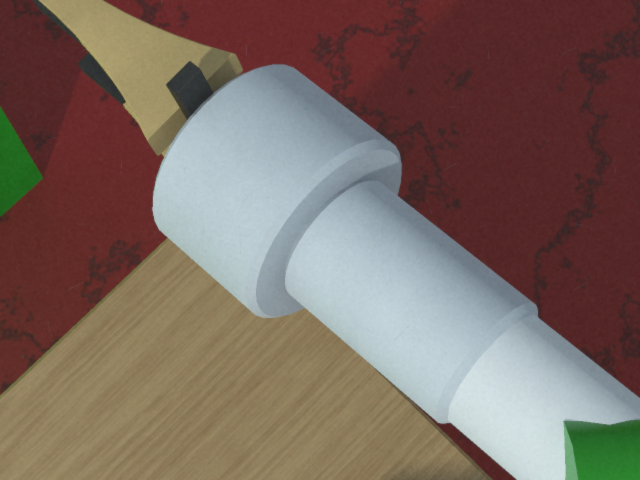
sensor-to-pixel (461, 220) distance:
148.2 centimeters
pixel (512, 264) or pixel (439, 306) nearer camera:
pixel (439, 306)
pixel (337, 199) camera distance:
46.7 centimeters
